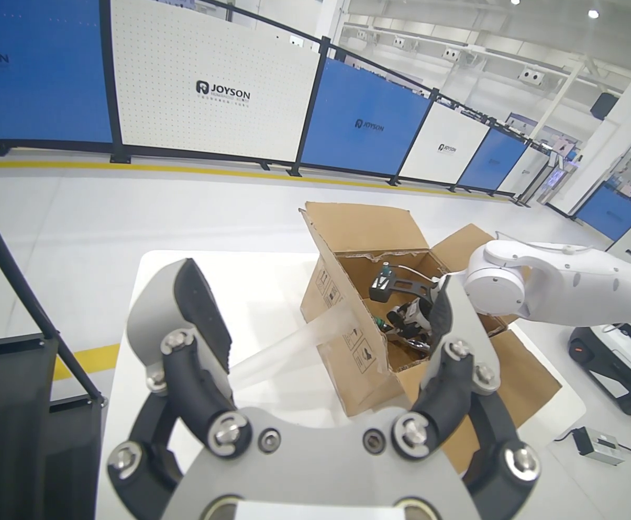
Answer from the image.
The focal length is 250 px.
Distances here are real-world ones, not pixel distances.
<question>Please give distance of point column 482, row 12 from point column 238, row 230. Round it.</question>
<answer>roughly 641 centimeters</answer>
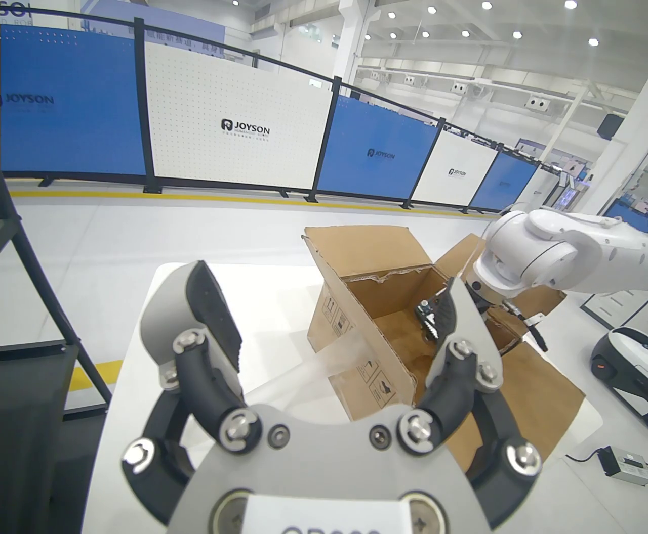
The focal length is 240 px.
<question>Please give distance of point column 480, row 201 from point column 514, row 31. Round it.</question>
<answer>roughly 411 centimeters</answer>
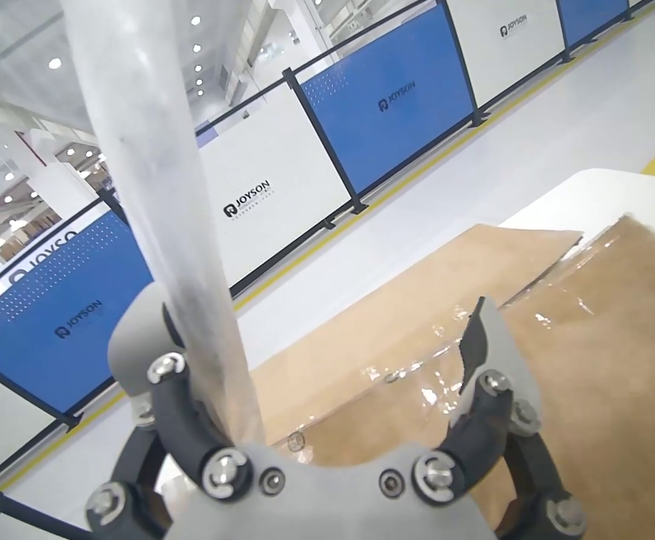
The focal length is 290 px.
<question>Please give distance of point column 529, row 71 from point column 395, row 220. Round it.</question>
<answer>roughly 218 centimeters</answer>
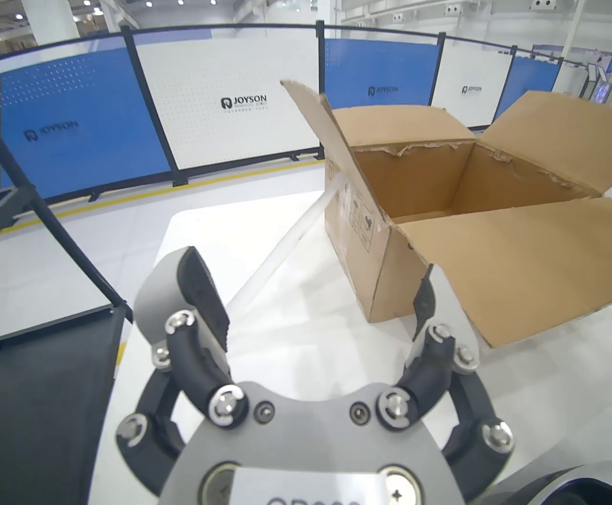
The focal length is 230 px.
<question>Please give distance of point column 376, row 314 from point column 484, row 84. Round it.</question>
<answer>roughly 391 centimeters</answer>
